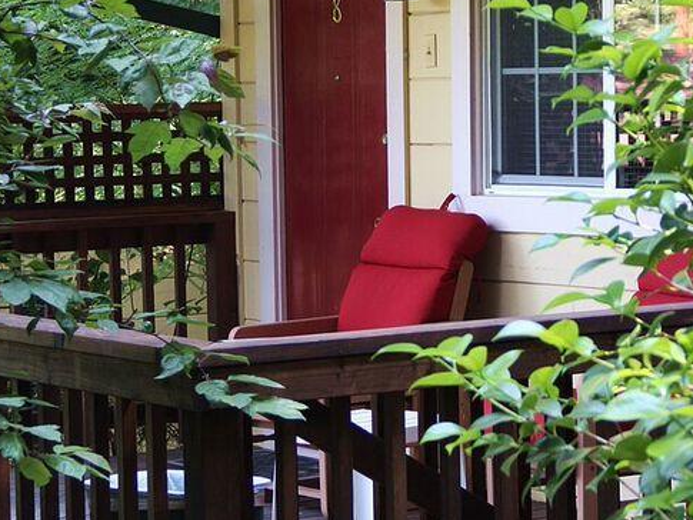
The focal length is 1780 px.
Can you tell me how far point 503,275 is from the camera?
7.07 m

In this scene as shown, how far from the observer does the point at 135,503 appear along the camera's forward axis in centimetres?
418

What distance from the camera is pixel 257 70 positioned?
8.45 m

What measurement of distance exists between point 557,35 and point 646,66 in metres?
4.74

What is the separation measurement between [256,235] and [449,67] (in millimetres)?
1649

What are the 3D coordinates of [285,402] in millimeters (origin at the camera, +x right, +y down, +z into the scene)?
(-114, 263, 3297)

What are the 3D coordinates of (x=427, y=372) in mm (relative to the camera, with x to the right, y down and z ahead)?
(187, 258, 4088)

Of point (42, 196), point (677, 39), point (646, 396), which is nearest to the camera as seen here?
point (646, 396)

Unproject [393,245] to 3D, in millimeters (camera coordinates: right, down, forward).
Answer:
(189, -60, 7142)

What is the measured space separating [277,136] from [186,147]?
560 centimetres

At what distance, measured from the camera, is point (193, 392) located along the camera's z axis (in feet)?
12.2

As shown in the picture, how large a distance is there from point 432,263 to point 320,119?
4.99ft

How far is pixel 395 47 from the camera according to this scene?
298 inches

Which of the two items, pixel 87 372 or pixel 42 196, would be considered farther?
pixel 42 196

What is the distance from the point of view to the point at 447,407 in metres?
4.17

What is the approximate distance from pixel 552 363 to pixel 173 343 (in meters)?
1.11

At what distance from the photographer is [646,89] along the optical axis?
2476mm

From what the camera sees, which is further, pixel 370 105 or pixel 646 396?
pixel 370 105

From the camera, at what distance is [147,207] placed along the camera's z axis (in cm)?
860

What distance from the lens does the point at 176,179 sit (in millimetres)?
8716

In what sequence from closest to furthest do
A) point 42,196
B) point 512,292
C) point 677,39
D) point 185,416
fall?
point 677,39 < point 185,416 < point 512,292 < point 42,196

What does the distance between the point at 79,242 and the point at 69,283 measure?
5013 millimetres

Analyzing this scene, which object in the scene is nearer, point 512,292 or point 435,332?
point 435,332
